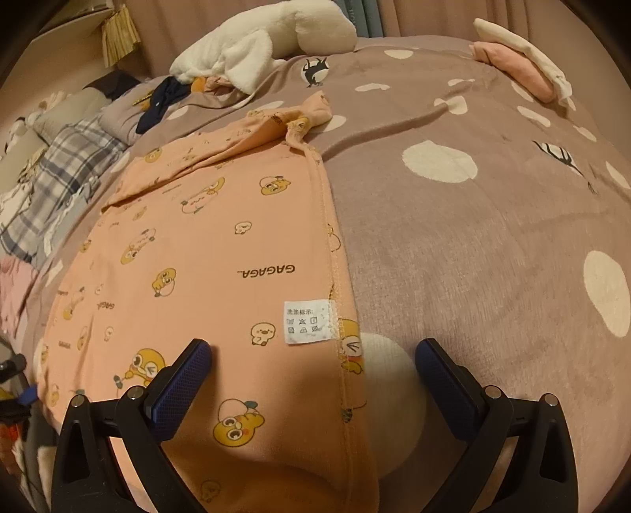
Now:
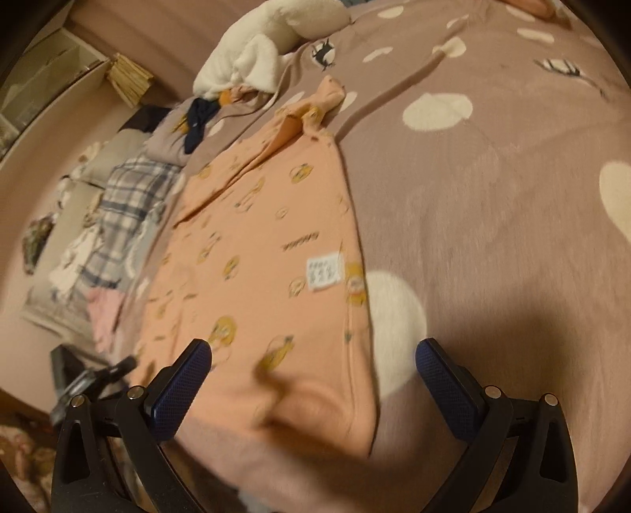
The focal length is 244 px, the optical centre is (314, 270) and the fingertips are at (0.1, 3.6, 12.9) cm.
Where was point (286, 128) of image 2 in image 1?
[264, 131]
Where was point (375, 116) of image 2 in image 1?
[370, 146]
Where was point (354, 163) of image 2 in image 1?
[343, 191]
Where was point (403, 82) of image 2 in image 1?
[406, 122]
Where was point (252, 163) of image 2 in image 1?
[211, 160]
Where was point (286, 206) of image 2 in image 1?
[250, 221]
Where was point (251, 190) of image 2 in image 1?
[204, 189]
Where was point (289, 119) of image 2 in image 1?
[271, 122]
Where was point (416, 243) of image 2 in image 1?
[418, 304]
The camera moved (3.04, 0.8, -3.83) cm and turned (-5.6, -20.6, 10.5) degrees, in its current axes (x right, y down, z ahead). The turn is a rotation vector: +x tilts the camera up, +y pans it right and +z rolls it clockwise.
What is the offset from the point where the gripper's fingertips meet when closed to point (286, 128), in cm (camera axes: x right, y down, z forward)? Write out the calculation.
Match in image 1: (264, 131)
Lens distortion: too large to triangulate
Depth by eye ≈ 24.1 cm
Right of the camera ≈ -3.2 cm
Down from the camera ≈ -16.1 cm
Offset = (right, down, depth) - fingertips = (-3.2, -16.1, 24.1) - (0.1, 3.6, 12.9) = (-3.3, -19.7, 11.2) cm
If I closed now, would that point be between the fingertips? no
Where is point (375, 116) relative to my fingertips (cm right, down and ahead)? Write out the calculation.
Match in image 1: (370, 146)
Lens distortion: too large to triangulate
Depth by eye ≈ 19.2 cm
Right of the camera ≈ 5.8 cm
Down from the camera ≈ -14.6 cm
Offset = (right, down, depth) - fingertips = (5.8, -14.6, 19.2) - (0.1, 3.6, 12.9) = (5.7, -18.2, 6.3) cm
If I closed now, would that point be between the fingertips? no
